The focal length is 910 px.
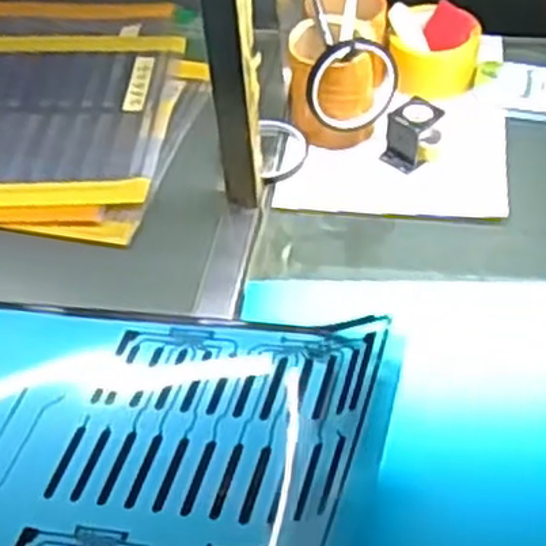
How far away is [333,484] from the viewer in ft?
1.791

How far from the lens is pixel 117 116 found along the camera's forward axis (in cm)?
94.8

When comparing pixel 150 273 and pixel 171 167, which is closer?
pixel 150 273

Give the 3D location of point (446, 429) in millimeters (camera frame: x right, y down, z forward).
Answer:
(140, 126, 735)

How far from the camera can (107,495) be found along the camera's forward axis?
60.6 centimetres

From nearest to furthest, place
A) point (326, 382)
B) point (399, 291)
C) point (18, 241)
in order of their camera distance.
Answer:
point (326, 382) < point (399, 291) < point (18, 241)

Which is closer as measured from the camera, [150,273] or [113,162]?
[150,273]

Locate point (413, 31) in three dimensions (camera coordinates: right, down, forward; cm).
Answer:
(14.6, -25.1, 92.3)

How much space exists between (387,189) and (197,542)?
15.95 inches

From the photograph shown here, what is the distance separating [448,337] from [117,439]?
0.903ft

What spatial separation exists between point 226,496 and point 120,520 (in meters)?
0.067

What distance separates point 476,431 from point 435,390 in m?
0.046

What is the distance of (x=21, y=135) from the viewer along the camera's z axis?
93.7 centimetres

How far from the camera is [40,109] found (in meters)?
0.964

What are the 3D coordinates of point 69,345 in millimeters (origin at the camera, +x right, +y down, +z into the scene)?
(-151, 53, 711)

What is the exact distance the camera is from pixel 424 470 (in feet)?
2.399

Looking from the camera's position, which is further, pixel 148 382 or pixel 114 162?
pixel 114 162

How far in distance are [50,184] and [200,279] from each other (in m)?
0.185

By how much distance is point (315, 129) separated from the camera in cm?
88.8

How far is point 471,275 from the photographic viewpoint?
2.527ft

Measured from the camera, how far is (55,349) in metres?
0.710

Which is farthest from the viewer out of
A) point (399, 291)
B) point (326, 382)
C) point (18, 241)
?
point (18, 241)

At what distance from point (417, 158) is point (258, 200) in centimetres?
16.6
